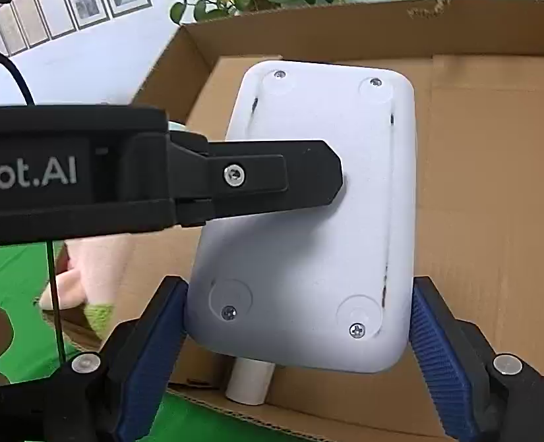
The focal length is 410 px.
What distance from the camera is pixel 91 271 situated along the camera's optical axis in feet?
0.95

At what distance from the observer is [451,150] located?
1.026 feet

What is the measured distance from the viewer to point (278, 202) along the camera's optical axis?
9.8 cm

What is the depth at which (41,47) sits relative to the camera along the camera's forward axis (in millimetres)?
1833

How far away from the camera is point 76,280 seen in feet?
0.97

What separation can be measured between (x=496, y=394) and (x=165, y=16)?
1634 millimetres

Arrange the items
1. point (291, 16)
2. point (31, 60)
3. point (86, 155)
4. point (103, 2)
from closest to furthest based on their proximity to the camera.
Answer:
point (86, 155) < point (291, 16) < point (103, 2) < point (31, 60)

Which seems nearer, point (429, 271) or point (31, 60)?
point (429, 271)

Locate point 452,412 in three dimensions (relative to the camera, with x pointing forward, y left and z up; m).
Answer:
(0.073, -0.037, -0.042)

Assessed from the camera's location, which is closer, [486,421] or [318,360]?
[486,421]

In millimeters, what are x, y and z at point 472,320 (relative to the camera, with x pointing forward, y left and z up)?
(248, -136, -72)

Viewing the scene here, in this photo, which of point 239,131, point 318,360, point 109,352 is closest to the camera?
point 109,352

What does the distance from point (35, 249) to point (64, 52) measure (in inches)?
67.73

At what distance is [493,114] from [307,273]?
0.955ft

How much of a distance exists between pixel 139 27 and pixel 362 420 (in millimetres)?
1669

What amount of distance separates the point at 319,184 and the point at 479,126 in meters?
0.27

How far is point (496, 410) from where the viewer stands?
0.07 metres

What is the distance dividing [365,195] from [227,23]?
36.4 cm

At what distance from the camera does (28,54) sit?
1917 millimetres

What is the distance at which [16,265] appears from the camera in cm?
50.5

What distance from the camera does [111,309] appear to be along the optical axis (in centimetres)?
28.3

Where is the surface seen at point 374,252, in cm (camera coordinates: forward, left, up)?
(11.0, -2.8, -0.9)

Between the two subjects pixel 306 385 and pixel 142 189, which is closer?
pixel 142 189
